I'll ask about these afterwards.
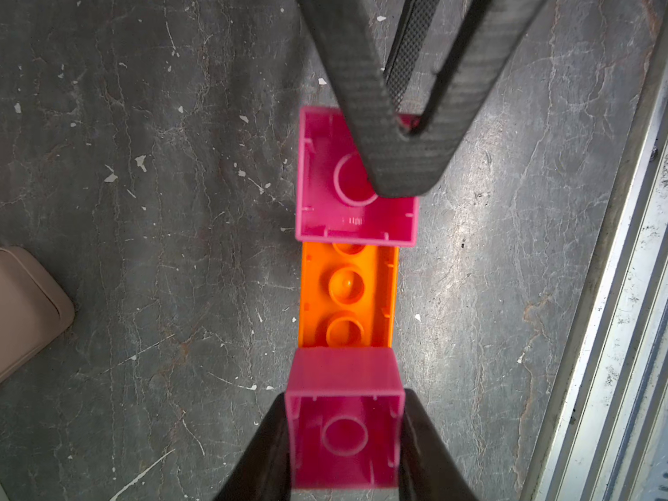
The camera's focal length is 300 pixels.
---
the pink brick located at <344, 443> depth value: 7.8 centimeters.
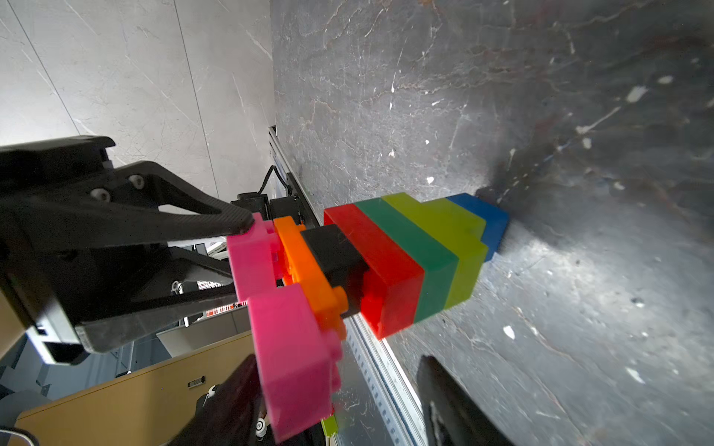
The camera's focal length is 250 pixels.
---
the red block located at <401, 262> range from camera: 11.9 centimeters.
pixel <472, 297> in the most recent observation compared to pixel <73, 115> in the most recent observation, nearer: Pixel <472, 297> in the most recent observation.
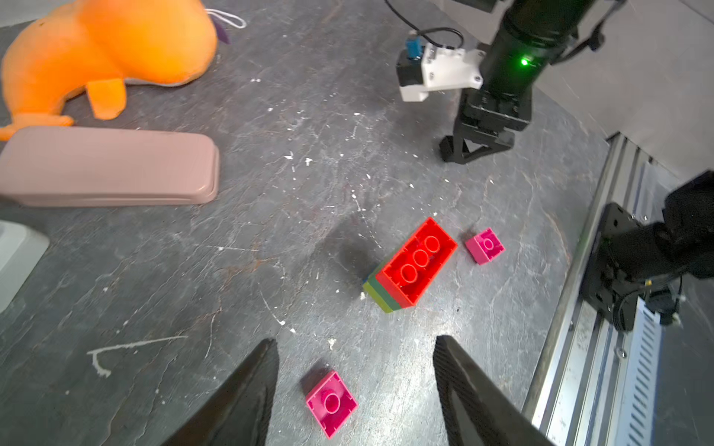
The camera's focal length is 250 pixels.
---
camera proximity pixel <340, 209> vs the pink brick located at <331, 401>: The pink brick located at <331, 401>.
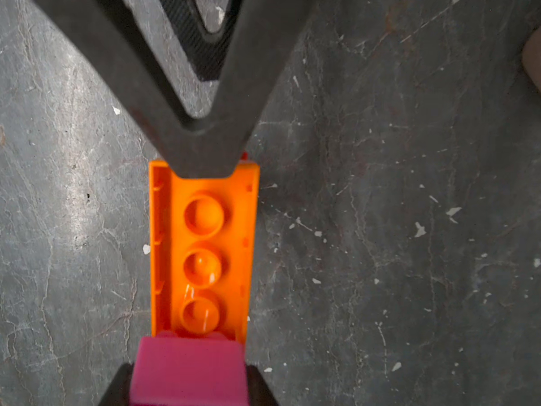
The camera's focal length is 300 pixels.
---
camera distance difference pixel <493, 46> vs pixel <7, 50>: 6.3 centimeters.
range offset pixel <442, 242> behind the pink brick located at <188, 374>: 17.9 centimeters.
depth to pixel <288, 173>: 22.3 centimeters.
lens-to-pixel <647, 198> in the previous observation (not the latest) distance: 45.3 centimeters.
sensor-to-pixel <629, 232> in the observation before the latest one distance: 34.7 centimeters.
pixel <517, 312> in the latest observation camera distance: 28.4 centimeters.
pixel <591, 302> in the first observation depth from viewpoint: 23.0 centimeters.
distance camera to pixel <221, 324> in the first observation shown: 23.1 centimeters.
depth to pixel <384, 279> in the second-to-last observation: 18.1 centimeters.
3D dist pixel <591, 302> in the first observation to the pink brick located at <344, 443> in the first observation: 25.3 centimeters.
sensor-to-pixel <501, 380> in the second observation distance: 17.8 centimeters.
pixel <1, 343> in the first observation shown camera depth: 20.4 centimeters.
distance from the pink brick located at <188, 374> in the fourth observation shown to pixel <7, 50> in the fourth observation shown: 22.2 centimeters.
